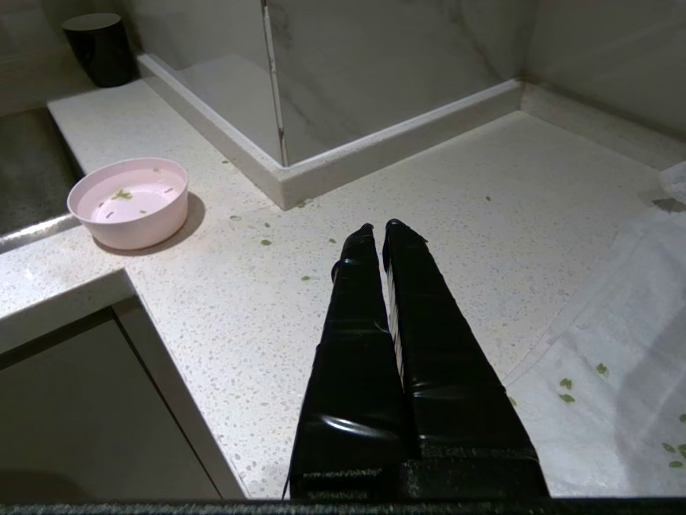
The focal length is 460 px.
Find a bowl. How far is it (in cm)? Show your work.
Pixel: (128, 199)
Opposite edges: (70, 211), (186, 198)
Size in pixels = sqrt((186 - 70)^2 + (211 - 198)^2) = 117 px
Physical size: about 11.9 cm
Distance from the camera = focal length * physical size / size in pixels = 460 * 11.9 / 117 = 46.8 cm
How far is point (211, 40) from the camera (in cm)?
52.4
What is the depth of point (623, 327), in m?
0.392
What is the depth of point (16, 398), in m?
0.482
